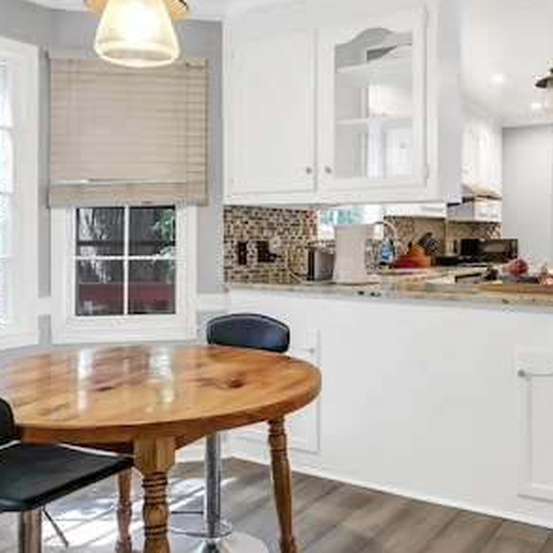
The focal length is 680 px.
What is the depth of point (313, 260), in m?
3.47
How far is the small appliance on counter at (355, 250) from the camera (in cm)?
343.8
